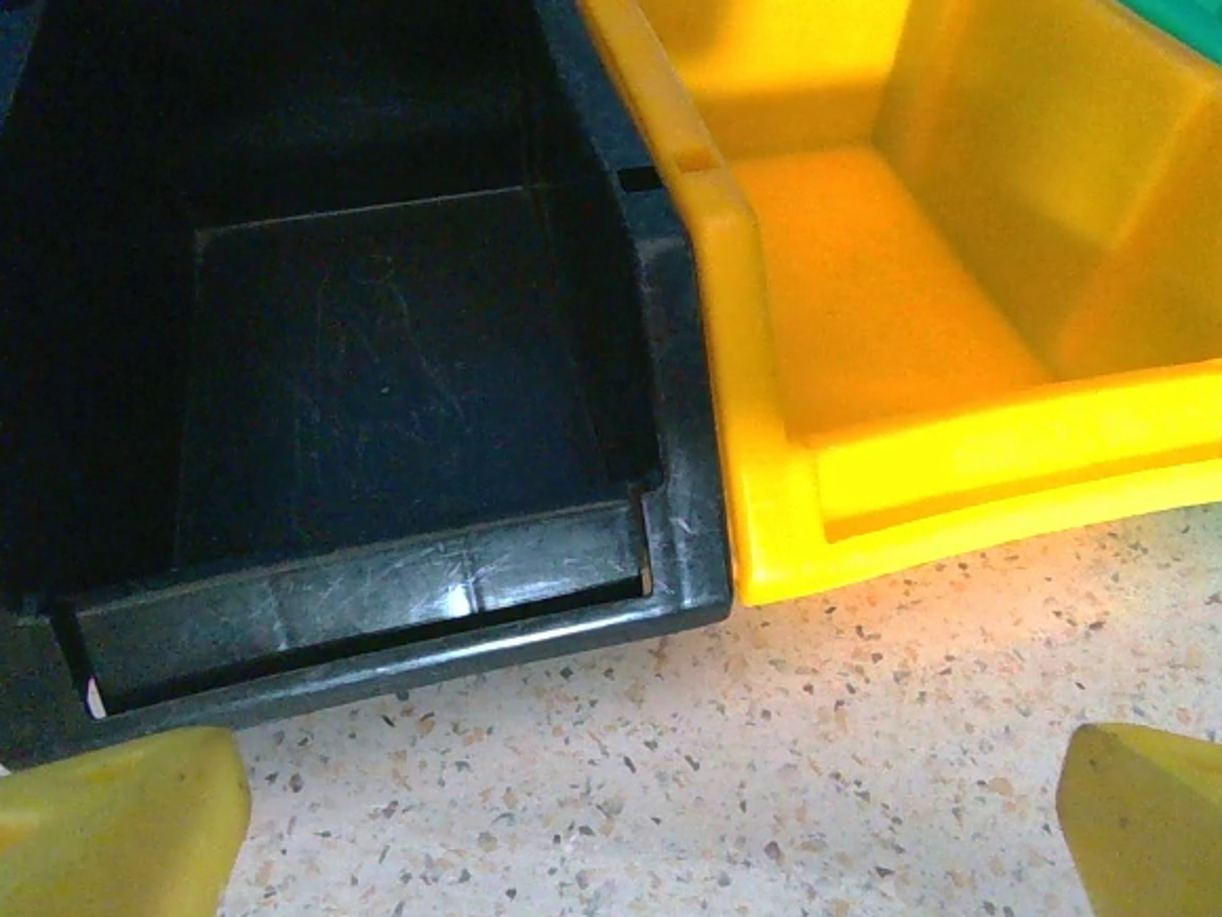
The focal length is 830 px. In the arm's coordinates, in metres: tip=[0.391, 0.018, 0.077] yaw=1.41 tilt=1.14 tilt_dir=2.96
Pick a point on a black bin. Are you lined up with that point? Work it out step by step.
Black bin: pixel (382, 627)
Spot straight below the gripper: (632, 897)
Gap right in the image ~ -0.042 m
Gap up in the image ~ 0.033 m
Image right, in the arm's axes = (cos(yaw), sin(yaw)) = (cos(1.41), sin(1.41)) = (0.160, 0.987)
Image up, in the arm's axes = (-sin(yaw), cos(yaw)) = (-0.987, 0.160)
Move = gap right * image right + gap up * image up = -0.042 * (0.160, 0.987) + 0.033 * (-0.987, 0.160) = (-0.039, -0.036) m
Goal = tip + move = (0.391, 0.018) + (-0.039, -0.036) = (0.352, -0.018) m
Distance to move = sqrt((-0.039)**2 + (-0.036)**2) = 0.053 m
Lined up (within 0.02 m)? 0.053 >= 0.02, so no
